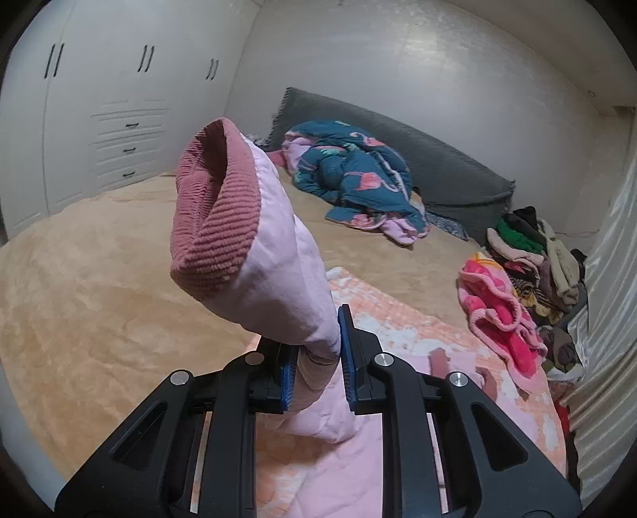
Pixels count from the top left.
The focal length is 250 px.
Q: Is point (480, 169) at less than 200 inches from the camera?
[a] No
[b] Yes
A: b
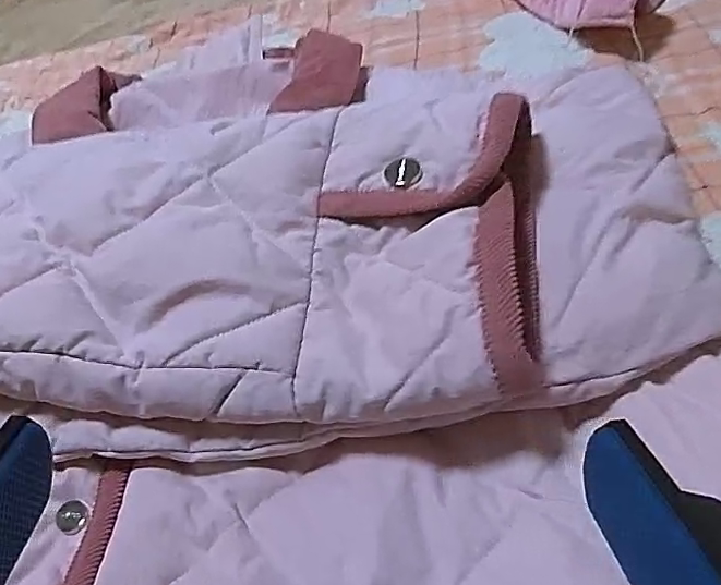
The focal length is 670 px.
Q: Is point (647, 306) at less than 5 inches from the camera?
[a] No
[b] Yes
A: a
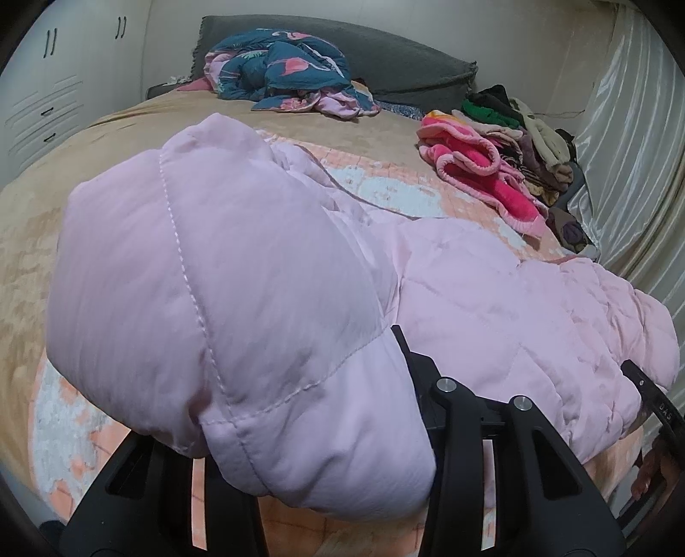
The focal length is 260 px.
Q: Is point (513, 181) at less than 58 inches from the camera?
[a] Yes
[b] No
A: a
